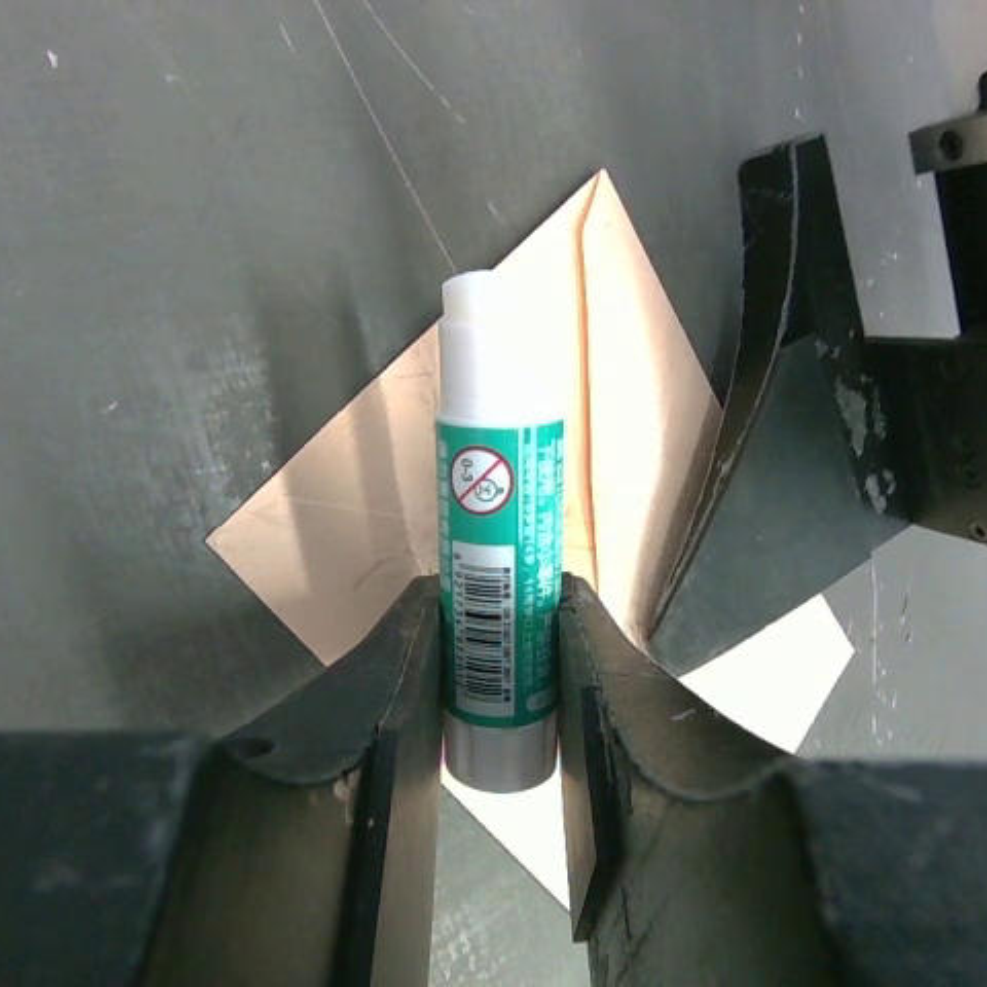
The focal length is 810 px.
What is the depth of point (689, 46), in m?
0.192
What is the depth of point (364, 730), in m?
0.082
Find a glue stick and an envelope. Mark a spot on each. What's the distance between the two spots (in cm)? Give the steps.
Glue stick: at (500, 401), depth ≈ 11.3 cm
Envelope: at (327, 543), depth ≈ 14.1 cm
Offset in the image plane ≈ 3.7 cm
Depth offset = 14.1 - 11.3 = 2.8 cm
Distance = sqrt(offset in the image plane^2 + depth offset^2) = sqrt(3.7^2 + 2.8^2) = 4.6 cm
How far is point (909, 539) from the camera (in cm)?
26.7
